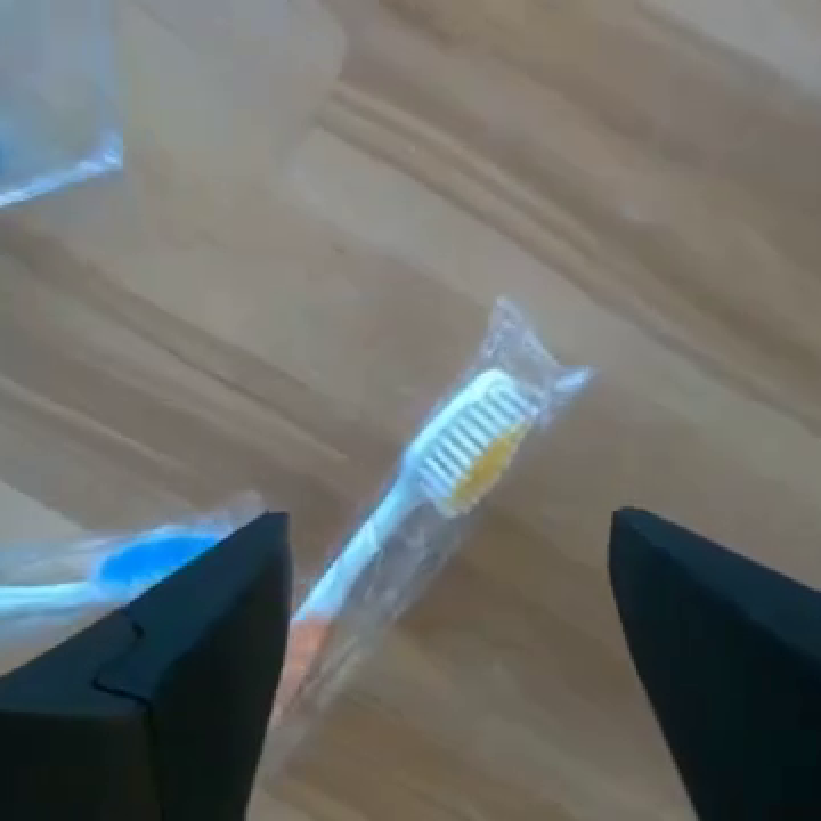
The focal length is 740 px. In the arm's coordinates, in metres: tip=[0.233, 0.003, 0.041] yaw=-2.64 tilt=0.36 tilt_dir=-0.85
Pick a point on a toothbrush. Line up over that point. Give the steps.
Toothbrush: at (466, 443)
Going straight down, the gripper lands at: (461, 494)
Error right in the image ≈ 0.001 m
Error up in the image ≈ 0.011 m
Image right, in the arm's axes = (cos(yaw), sin(yaw)) = (cos(-2.64), sin(-2.64)) = (-0.877, -0.481)
Image up, in the arm's axes = (-sin(yaw), cos(yaw)) = (0.481, -0.877)
Move = error right * image right + error up * image up = 0.001 * (-0.877, -0.481) + 0.011 * (0.481, -0.877) = (0.004, -0.010) m
New position = tip + move = (0.233, 0.003) + (0.004, -0.010) = (0.237, -0.007) m
Distance to move = sqrt(0.004^2 + (-0.010)^2) = 0.011 m
Lined up to begin with (within 0.02 m)? 0.011 < 0.02, so yes
